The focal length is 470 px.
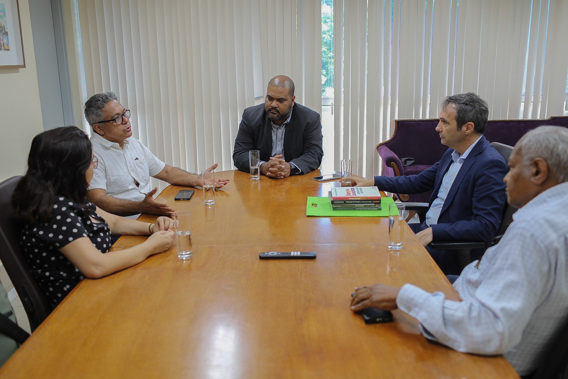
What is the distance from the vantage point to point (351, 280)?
138 centimetres

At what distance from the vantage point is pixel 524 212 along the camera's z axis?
3.59 ft

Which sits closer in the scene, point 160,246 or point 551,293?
point 551,293

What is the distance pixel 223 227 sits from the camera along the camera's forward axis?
6.35 ft

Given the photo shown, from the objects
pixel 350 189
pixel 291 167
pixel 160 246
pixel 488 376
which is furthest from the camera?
pixel 291 167

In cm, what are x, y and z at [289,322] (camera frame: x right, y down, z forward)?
(1, 33, 115)

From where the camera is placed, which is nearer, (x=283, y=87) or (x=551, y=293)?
(x=551, y=293)

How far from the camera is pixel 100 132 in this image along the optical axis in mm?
2531

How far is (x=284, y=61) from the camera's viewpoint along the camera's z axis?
175 inches

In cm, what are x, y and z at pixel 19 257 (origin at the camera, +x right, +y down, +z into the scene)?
(-83, 21, 147)

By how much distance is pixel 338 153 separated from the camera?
186 inches

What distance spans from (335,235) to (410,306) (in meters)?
0.70

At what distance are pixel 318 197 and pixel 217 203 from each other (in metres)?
0.51

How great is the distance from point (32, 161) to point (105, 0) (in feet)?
10.7

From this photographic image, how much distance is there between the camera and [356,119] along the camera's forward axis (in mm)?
4625

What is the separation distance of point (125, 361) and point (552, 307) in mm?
951

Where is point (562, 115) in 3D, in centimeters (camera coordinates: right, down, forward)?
(275, -73, 461)

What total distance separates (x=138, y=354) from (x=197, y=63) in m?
3.77

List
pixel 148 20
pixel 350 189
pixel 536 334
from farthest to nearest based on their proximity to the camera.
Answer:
1. pixel 148 20
2. pixel 350 189
3. pixel 536 334

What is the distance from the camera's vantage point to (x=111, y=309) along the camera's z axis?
1.25 meters

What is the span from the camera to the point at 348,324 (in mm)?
1139

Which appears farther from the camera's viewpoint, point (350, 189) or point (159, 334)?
point (350, 189)

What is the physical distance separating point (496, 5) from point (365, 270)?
394 cm
